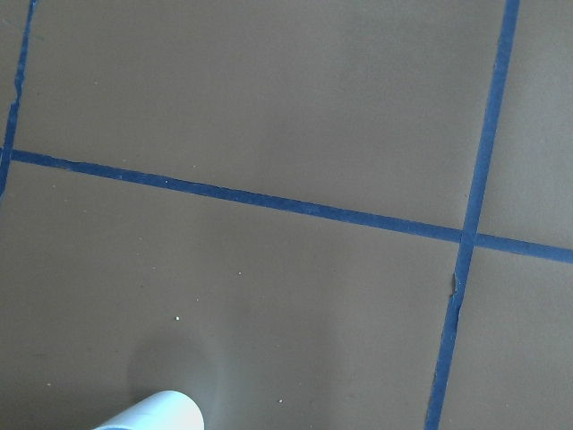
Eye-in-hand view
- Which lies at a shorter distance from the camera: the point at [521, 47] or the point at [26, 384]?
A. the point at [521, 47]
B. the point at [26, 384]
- A
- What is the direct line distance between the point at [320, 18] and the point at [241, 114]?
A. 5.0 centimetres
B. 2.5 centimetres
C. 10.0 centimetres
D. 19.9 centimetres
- C
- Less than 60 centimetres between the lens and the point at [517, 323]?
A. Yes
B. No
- A
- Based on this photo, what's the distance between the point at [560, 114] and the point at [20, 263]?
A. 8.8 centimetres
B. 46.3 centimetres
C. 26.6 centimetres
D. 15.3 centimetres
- B
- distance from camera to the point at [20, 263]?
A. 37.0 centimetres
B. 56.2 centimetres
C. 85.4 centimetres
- A
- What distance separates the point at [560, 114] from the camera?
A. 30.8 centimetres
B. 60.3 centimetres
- A
